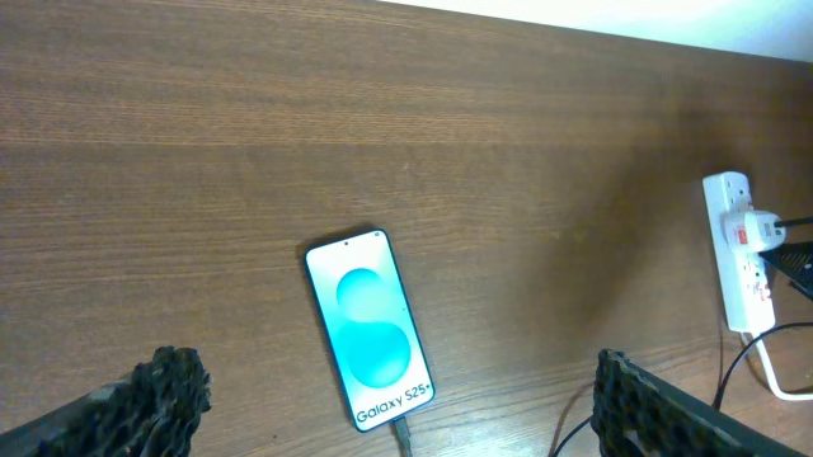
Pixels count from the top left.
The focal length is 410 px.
Question: Would the left-right distance between the white plug block @ (741,265) and the phone start shrinking if the white plug block @ (741,265) rolled toward the right of the picture?
a: no
b: yes
Answer: a

Question: If a scanner swept across the photo starting from its left edge, which would it reach first, the phone or the white plug block @ (741,265)?
a: the white plug block
b: the phone
Answer: b

Question: Starting at the camera, which would the arm touch after the shorter straight move, the white plug block @ (741,265) or the phone?
a: the phone
b: the white plug block
Answer: a

Question: Would the white plug block @ (741,265) need a longer hook than the phone to pull it in to the camera?
a: yes
b: no
Answer: a

